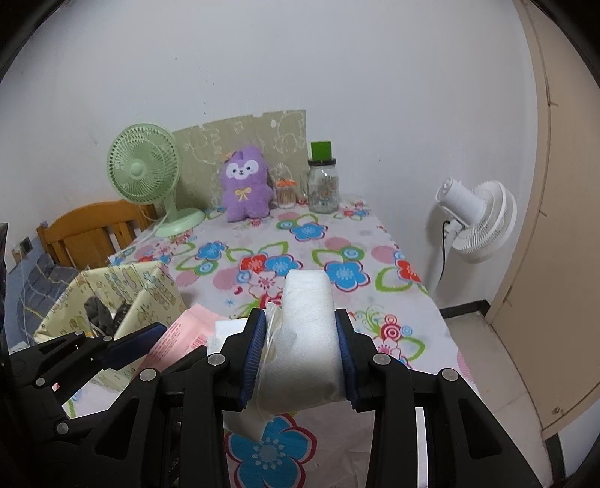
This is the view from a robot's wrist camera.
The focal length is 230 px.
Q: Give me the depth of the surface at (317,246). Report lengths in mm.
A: 462 mm
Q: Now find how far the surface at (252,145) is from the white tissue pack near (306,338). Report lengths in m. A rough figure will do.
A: 0.66 m
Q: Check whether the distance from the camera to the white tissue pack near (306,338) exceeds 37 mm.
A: yes
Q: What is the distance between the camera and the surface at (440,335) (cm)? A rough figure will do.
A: 25 cm
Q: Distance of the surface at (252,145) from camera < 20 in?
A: no
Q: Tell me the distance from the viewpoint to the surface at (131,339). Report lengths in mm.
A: 116 mm
